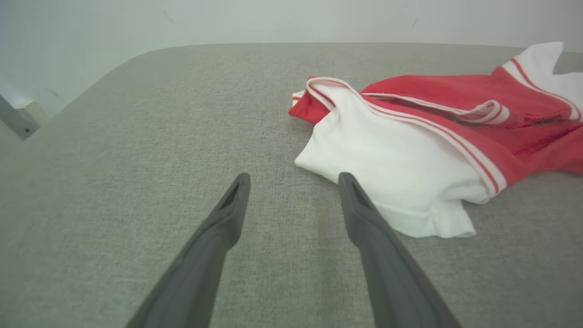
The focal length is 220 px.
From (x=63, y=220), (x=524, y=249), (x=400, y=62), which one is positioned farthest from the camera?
(x=400, y=62)

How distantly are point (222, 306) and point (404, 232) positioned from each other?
0.122m

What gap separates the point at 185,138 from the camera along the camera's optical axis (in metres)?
0.200

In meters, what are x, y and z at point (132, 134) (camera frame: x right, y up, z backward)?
(-0.156, 0.037, -0.208)

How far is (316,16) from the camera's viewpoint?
1.657 ft

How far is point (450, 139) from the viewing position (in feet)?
0.474

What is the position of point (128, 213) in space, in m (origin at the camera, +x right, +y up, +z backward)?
(-0.120, -0.030, -0.157)

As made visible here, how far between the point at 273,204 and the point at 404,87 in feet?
0.501

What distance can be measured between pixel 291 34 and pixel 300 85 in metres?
0.372

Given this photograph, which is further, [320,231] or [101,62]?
[101,62]

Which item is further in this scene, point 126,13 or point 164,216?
point 126,13

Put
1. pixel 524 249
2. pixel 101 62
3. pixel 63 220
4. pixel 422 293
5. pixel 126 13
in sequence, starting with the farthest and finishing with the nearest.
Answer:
pixel 101 62 → pixel 126 13 → pixel 63 220 → pixel 524 249 → pixel 422 293

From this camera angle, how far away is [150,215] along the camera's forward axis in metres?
0.156

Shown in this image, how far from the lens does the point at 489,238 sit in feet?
0.460

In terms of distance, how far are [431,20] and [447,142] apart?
1.783 ft

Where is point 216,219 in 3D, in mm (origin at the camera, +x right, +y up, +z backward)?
(-28, -17, -80)

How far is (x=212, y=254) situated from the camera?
0.069 meters

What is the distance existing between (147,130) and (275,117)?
12.6 centimetres

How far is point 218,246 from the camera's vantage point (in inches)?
2.89

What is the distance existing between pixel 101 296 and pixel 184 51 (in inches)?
14.79

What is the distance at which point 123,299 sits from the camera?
12.7 cm

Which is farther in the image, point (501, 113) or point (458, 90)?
point (458, 90)

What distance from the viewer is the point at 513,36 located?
51.3 centimetres
